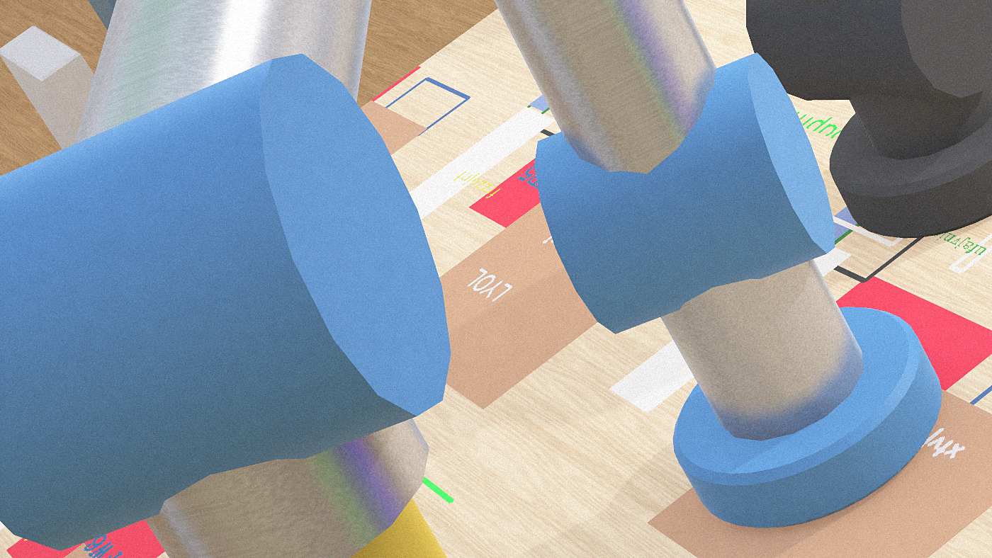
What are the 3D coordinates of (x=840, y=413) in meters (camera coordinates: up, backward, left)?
(-0.063, -1.313, -0.162)

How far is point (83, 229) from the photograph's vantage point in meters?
0.690

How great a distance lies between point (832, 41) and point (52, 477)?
80.1cm

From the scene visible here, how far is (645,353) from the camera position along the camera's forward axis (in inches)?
59.58

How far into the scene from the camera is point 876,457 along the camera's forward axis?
1302mm

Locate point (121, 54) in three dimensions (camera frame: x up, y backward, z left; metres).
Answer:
(0.062, -0.776, 0.104)

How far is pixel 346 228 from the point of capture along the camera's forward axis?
2.320 ft

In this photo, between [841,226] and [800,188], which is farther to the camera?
[841,226]

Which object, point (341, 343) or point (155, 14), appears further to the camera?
point (155, 14)

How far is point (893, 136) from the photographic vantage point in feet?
4.819

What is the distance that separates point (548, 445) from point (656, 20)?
32.3 centimetres

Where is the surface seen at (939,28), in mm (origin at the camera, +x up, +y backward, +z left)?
(126, -1414, -224)

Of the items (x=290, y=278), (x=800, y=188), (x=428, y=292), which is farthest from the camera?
(x=800, y=188)

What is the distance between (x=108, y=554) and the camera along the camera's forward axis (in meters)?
1.619

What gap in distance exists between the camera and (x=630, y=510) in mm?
1398

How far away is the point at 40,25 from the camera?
5361 millimetres

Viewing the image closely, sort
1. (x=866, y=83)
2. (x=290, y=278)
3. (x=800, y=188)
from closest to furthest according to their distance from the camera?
(x=290, y=278) < (x=800, y=188) < (x=866, y=83)

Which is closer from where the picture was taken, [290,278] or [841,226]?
[290,278]

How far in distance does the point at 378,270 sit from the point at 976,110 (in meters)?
0.799

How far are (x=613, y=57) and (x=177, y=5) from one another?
1.546 feet

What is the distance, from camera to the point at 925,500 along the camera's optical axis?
1.288 meters

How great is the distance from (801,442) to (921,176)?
20.9cm

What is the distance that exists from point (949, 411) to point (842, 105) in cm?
34.1
